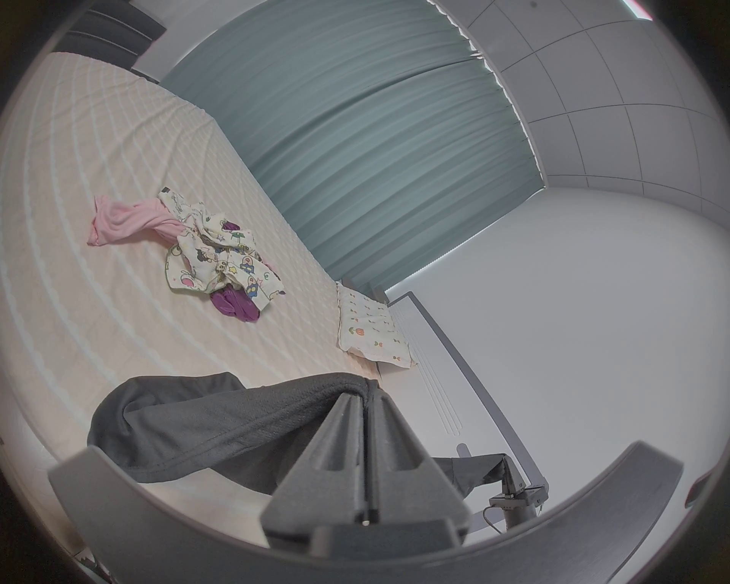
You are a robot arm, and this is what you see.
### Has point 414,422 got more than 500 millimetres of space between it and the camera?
yes

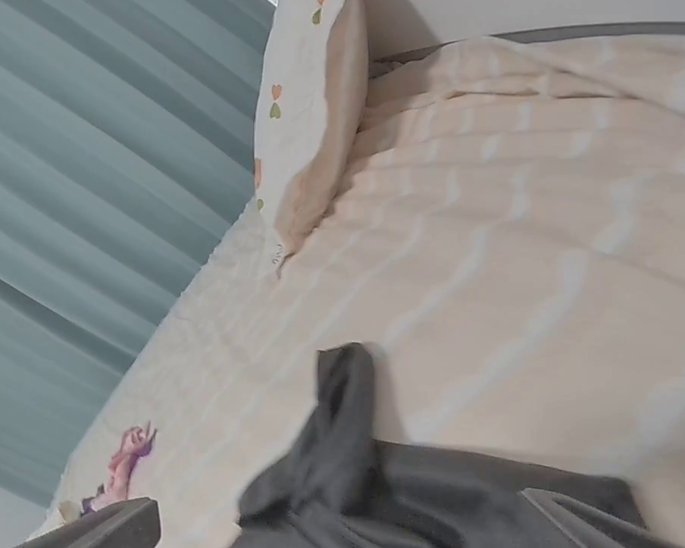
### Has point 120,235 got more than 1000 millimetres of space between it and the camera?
yes

